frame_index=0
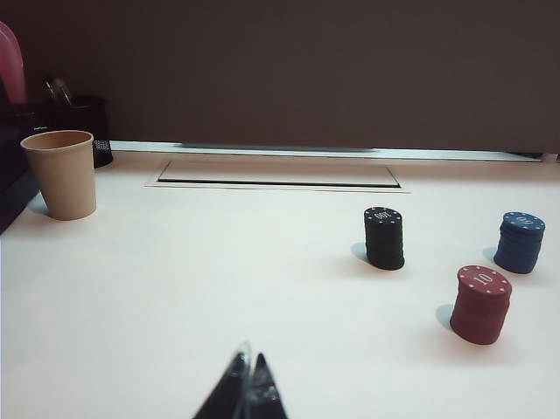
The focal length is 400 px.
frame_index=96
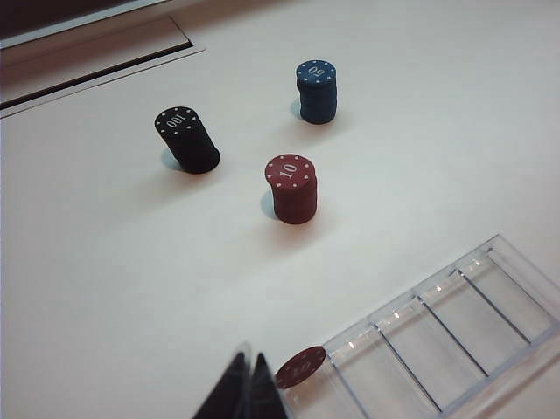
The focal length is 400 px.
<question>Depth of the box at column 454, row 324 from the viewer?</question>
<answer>Maybe 11.5 in.</answer>
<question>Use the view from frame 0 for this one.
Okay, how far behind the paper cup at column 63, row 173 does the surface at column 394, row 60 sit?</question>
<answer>I'd say 7.3 in.</answer>
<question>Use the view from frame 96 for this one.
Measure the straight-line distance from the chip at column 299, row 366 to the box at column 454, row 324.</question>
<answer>About 4.8 in, straight-line.</answer>
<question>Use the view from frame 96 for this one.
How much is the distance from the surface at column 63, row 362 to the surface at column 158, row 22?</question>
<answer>~18.8 in</answer>
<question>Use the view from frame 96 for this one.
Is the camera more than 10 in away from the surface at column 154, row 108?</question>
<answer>yes</answer>
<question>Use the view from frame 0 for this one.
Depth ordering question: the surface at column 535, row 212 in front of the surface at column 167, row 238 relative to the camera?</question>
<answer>no</answer>
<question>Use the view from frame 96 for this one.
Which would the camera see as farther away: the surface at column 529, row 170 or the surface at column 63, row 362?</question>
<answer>The surface at column 529, row 170 is further.</answer>
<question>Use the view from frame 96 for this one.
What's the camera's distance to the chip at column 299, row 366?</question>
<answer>9.9 in.</answer>
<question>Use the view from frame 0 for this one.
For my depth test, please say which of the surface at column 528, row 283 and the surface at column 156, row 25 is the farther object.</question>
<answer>The surface at column 156, row 25 is farther.</answer>
